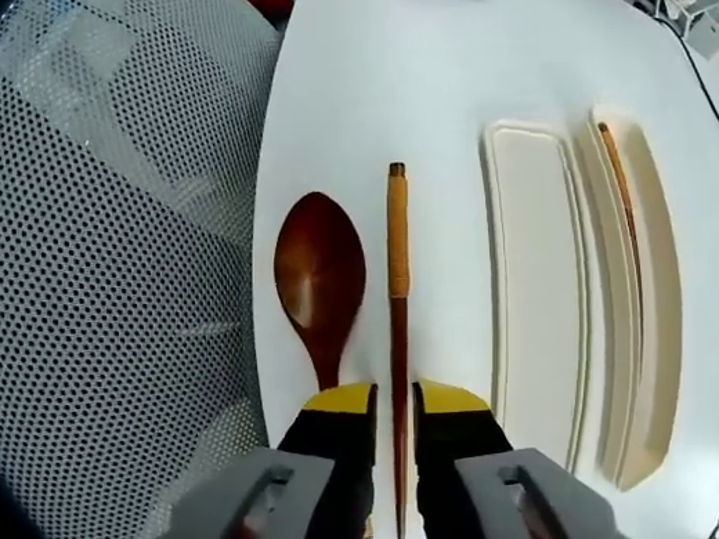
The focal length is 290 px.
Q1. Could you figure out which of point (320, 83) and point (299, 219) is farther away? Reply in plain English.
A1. Point (320, 83), I'd say.

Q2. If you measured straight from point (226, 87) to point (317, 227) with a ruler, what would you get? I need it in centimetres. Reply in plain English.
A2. About 11.1 centimeters apart.

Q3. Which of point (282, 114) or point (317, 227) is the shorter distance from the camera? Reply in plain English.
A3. Point (317, 227), I think.

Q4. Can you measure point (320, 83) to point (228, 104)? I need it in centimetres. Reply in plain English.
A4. Straight line: 5.7 centimeters.

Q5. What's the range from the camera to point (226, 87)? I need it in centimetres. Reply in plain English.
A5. Roughly 13.7 centimeters.

